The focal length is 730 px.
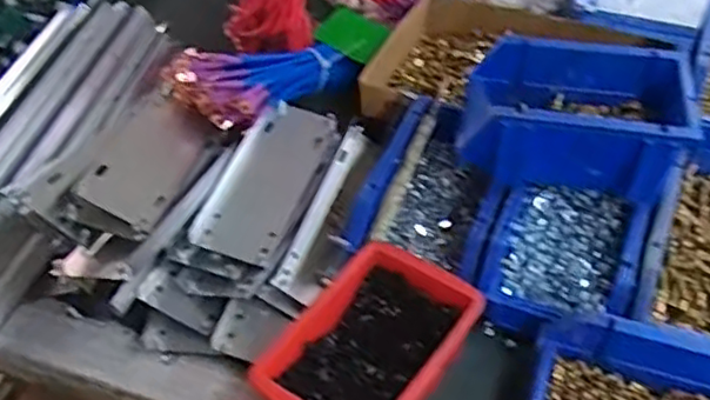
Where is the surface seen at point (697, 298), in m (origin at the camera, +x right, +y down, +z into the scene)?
(0.245, 0.070, 0.519)

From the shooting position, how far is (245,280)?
54.1 cm

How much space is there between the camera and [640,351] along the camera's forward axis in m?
0.47

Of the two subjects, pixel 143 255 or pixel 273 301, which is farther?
pixel 273 301

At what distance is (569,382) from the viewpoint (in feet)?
1.60

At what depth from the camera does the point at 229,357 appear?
0.53 meters

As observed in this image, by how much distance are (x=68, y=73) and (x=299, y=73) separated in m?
0.21

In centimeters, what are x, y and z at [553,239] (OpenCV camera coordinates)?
(15.3, 3.0, 56.1)

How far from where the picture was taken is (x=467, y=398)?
54.1cm

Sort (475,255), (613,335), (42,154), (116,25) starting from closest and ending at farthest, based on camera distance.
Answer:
(613,335) < (475,255) < (42,154) < (116,25)

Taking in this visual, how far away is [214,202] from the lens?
0.56 meters

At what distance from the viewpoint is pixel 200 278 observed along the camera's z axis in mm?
554

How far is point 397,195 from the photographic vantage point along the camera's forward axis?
57.3 centimetres

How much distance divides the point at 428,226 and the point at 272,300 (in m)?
0.14

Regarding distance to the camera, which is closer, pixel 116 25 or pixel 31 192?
pixel 31 192

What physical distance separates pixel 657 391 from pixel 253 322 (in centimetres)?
28.6

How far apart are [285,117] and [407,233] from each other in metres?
0.16

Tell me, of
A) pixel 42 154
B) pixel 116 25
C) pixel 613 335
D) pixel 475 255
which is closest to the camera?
pixel 613 335

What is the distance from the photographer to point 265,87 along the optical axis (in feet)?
2.12

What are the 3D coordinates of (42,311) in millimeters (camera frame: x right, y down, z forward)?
(-241, 86, 561)

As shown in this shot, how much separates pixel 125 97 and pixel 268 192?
0.21m

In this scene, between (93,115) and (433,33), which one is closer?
(93,115)

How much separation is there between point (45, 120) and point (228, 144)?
171 mm
